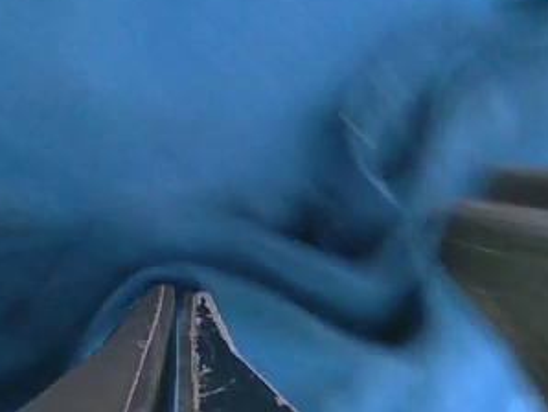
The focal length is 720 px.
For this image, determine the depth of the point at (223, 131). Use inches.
Somewhere near 5.9 in.
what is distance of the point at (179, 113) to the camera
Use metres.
I'd estimate 0.141 m.
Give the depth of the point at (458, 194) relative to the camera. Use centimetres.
It's about 19.2 cm away.
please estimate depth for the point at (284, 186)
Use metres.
About 0.162 m from the camera.
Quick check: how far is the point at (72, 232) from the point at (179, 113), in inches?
I'd say 1.3 in.
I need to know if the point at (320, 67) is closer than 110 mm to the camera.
No.
